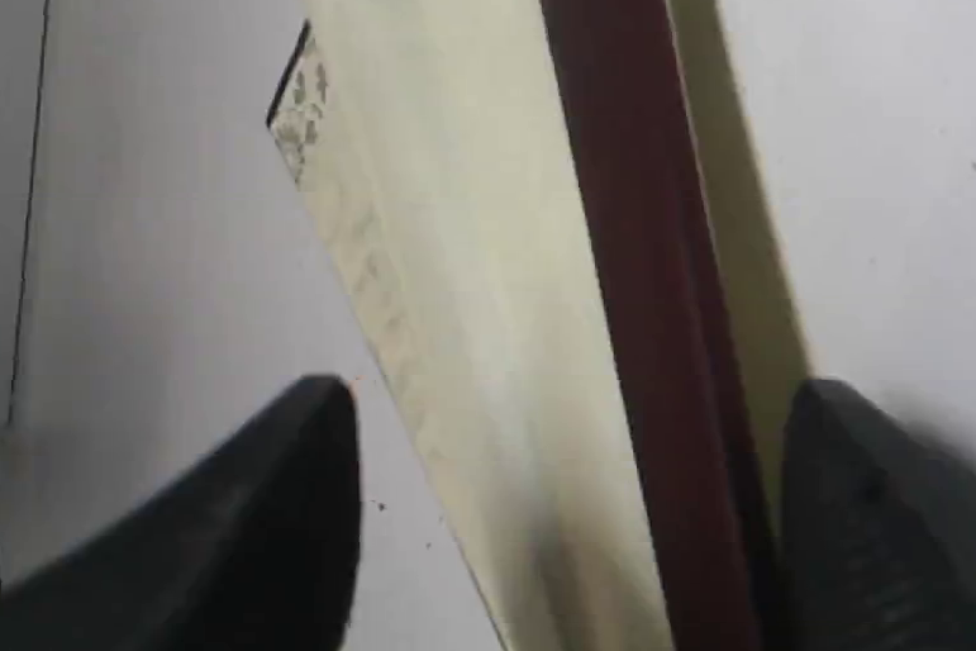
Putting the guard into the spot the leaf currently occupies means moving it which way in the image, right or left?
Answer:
left
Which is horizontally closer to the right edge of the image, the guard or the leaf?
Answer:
the guard
